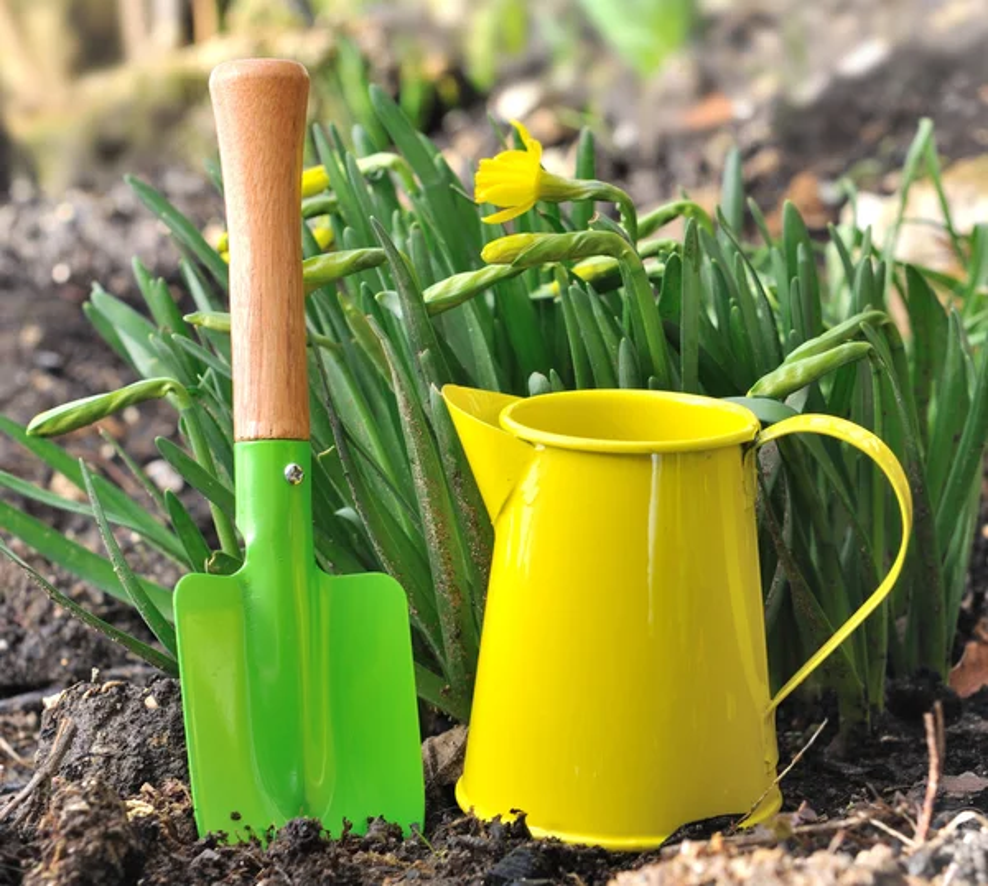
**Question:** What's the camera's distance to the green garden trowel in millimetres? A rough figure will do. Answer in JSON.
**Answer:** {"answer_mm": 557}

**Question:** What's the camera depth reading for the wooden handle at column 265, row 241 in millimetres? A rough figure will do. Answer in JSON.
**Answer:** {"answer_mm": 555}

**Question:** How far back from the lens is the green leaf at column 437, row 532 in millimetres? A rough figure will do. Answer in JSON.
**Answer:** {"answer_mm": 579}

